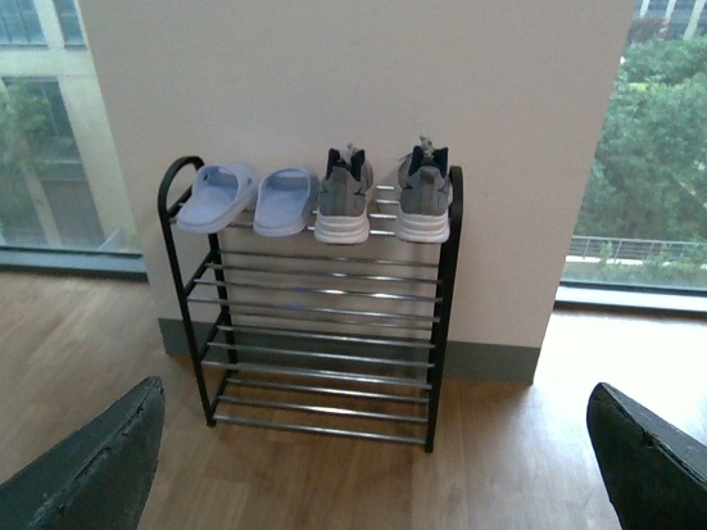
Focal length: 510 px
**Check if the spot at pixel <606, 435> is closer to camera than the spot at pixel <72, 298>. Yes or no?**
Yes.

**Check if the spot at pixel <393, 493> is closer to camera than the spot at pixel <289, 394>. Yes or no?**
Yes.

**Check if the spot at pixel <354, 462> is closer to camera than the spot at pixel <226, 336>. Yes or no?**
Yes.

**Estimate the distance that separates the spot at pixel <72, 298> and the spot at pixel <606, 435>.**
About 180.5 centimeters.

**Guess how far the spot at pixel <702, 182> is from the lens.**
About 130.0 centimeters.

**The spot at pixel <226, 336> from the spot at pixel <289, 394>, distance?**
About 20.5 centimeters.

**Measure how far the spot at pixel <354, 462> and the spot at pixel <702, 182> are from each other.**
About 109.2 centimeters.

